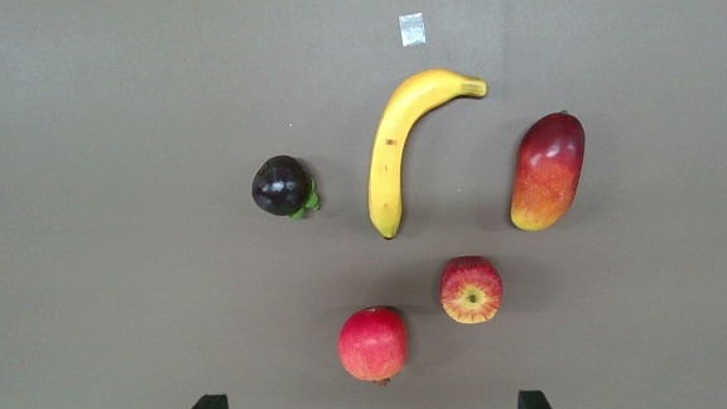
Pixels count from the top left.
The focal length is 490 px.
Scanning the image from right to left, would you reach the apple after or before the gripper?
Answer:
Before.
Which direction, left or right, would the apple travel in this view if relocated farther from the gripper on the same side?
Answer:
Right.
